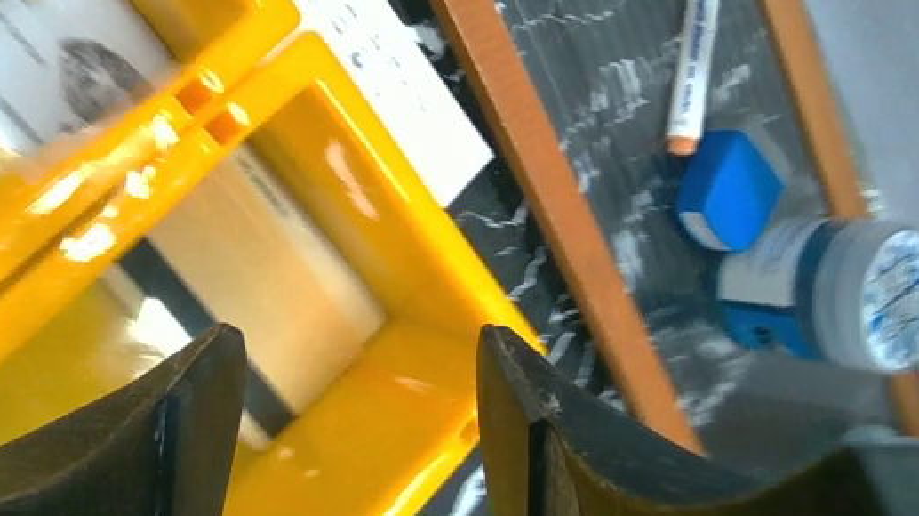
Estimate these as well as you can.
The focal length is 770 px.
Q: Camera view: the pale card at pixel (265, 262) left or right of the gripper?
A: left
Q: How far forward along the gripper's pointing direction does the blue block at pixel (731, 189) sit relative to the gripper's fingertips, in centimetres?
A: Approx. 15 centimetres.
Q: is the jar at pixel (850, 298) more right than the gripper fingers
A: Yes.
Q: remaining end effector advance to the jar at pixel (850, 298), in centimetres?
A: 10 centimetres in the pointing direction.
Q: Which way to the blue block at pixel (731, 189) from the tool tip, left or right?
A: Right, I think.
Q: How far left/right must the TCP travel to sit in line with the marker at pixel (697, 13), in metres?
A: Roughly 0.14 metres right.
